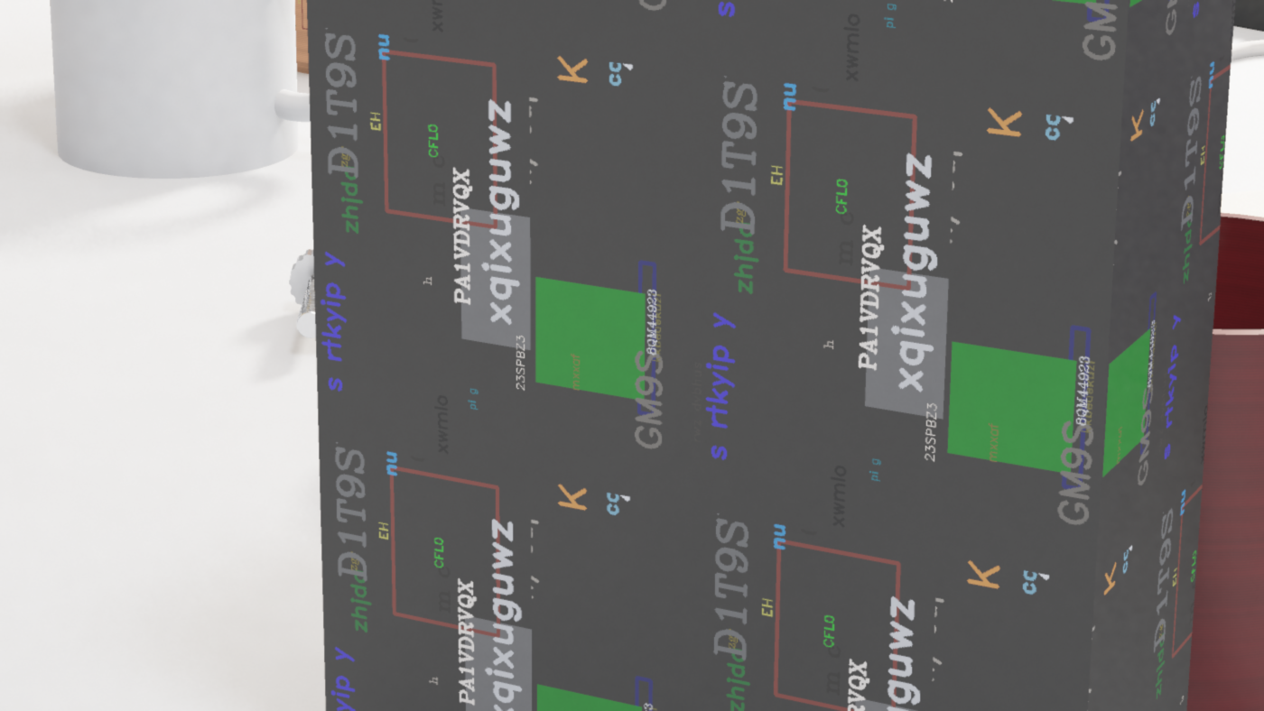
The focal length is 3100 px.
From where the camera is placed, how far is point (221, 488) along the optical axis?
0.764m

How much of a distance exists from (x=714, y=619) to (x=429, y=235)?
87 mm

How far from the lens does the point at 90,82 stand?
1038mm

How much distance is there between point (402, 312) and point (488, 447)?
0.098ft

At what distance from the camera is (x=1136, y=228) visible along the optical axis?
1.698ft

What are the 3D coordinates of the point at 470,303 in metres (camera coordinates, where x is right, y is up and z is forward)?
(-0.030, 0.010, 0.568)

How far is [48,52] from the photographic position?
1220mm

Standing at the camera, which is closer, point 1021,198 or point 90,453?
point 1021,198

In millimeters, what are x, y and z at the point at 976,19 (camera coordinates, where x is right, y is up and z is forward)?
(56, 55, 508)

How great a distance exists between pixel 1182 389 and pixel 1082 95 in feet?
0.254

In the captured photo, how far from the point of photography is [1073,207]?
509 mm

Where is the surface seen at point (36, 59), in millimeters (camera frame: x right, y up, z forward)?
(-232, 116, 1209)

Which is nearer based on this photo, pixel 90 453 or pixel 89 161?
pixel 90 453

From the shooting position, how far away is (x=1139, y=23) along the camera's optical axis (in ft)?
1.648

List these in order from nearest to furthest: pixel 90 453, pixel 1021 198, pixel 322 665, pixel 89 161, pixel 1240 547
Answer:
pixel 1021 198 → pixel 1240 547 → pixel 322 665 → pixel 90 453 → pixel 89 161

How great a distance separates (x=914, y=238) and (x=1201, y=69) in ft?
0.200

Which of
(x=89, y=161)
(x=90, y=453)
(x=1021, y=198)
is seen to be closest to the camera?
(x=1021, y=198)

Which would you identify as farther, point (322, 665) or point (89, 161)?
point (89, 161)

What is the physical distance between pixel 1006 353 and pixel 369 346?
0.127 meters

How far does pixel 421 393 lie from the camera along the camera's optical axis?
57.9 cm

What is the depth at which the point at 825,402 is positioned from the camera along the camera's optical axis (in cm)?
54.0

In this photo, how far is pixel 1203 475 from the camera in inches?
23.39

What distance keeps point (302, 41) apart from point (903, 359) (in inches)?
26.74
